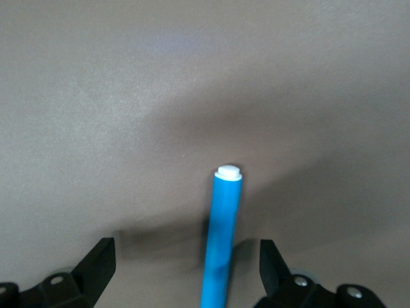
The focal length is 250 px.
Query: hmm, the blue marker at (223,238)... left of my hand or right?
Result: Right
